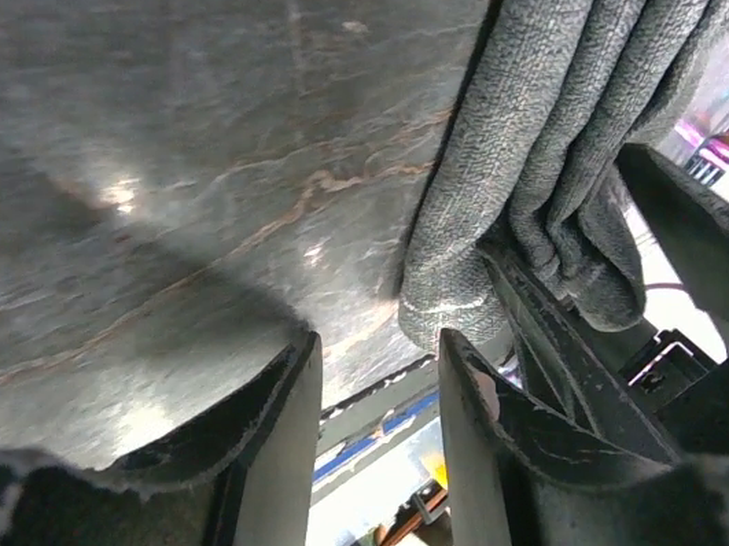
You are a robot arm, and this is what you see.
Prompt: What forward advance puts the fingertips level with the cloth at (623, 4), in cm? Return JSON.
Response: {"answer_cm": 2.6}

Prompt: Would the tool's pointing direction hit within 3.6 cm of the cloth at (623, 4)? Return JSON.
Response: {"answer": false}

